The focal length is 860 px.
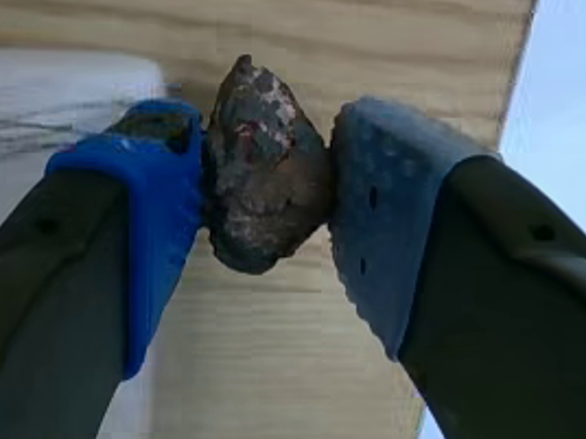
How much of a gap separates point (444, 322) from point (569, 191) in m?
0.05

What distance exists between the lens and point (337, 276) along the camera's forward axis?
14.7 cm

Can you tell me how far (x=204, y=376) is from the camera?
0.15 metres

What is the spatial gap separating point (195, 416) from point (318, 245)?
0.04 m

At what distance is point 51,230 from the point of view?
0.10 metres

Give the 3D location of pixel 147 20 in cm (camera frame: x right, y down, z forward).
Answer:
(-2.1, -2.8, 11.9)

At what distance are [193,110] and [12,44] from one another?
0.091 ft

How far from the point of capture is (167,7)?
119 mm

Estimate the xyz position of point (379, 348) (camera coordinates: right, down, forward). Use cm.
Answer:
(1.5, 2.2, 15.8)

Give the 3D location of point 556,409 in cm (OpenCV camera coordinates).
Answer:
(2.6, 1.9, 9.3)

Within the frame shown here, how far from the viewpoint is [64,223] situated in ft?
0.32

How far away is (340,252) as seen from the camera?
139 millimetres

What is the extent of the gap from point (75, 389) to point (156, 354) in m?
0.05

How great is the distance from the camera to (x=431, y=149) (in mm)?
113

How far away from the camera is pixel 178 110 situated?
0.407 ft

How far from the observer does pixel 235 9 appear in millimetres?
121
